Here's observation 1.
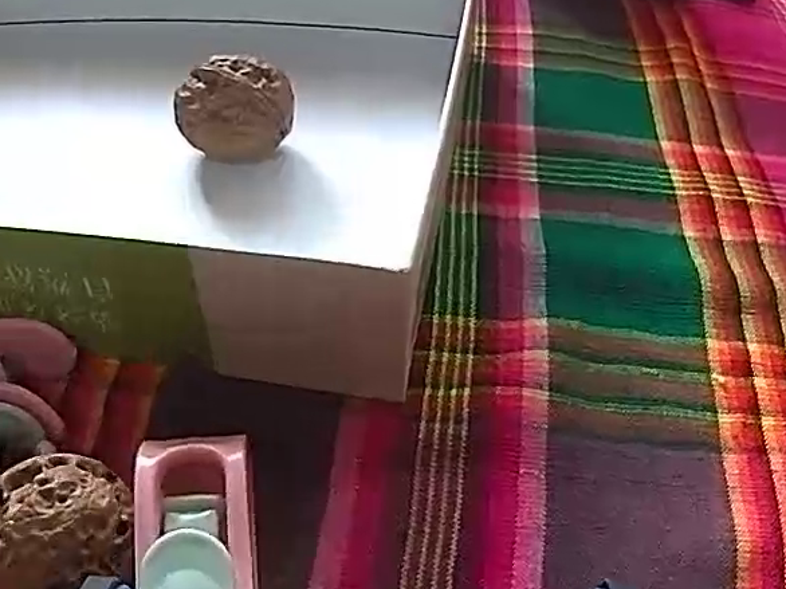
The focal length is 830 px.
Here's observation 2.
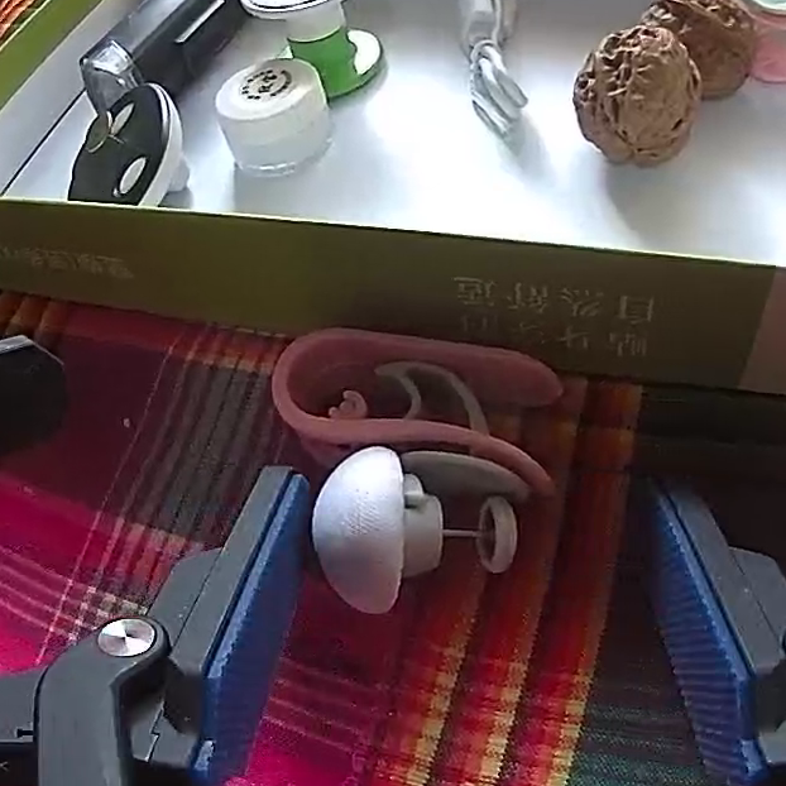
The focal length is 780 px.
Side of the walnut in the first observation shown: left.
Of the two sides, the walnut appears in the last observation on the right.
